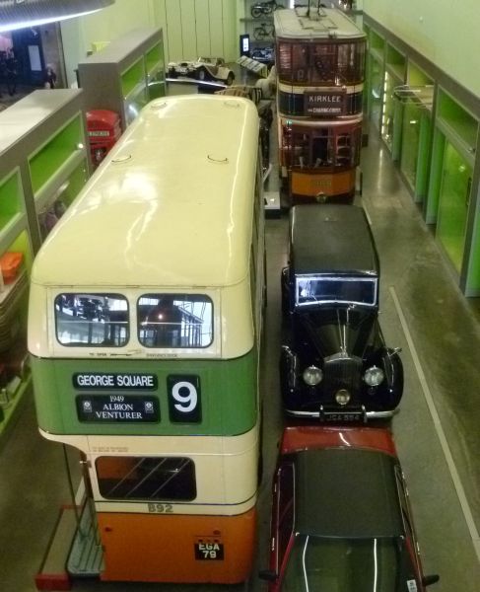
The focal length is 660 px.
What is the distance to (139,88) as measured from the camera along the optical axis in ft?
56.9

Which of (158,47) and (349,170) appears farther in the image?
(158,47)

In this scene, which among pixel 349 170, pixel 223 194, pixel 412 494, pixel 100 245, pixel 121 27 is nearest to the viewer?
pixel 100 245

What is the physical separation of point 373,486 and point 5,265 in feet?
19.3

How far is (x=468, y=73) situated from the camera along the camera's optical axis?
1127cm

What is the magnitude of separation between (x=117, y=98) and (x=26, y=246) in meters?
6.28

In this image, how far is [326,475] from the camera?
6.02 meters

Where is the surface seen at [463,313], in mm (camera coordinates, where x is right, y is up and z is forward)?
(3804, -293, 11141)

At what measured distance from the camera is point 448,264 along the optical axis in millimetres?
12719

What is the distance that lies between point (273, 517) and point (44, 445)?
3.64m

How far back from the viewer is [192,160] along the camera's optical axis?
7.02m

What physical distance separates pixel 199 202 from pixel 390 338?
5433 millimetres

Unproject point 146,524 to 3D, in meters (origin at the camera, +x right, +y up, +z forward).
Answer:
(-0.86, -2.09, 6.02)

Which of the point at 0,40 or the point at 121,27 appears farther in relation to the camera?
the point at 121,27

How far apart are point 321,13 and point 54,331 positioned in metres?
16.4

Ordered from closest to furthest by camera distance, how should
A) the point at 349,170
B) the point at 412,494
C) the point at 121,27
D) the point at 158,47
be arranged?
the point at 412,494 → the point at 349,170 → the point at 158,47 → the point at 121,27

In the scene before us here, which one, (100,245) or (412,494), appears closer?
(100,245)

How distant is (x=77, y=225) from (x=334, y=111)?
10466 mm

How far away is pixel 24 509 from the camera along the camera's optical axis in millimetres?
7480

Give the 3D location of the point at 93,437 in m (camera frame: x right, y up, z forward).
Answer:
(-1.24, -1.20, 5.54)

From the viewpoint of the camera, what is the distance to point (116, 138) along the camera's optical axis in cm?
1418

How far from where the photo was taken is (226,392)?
5242 millimetres

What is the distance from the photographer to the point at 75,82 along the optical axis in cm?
2338
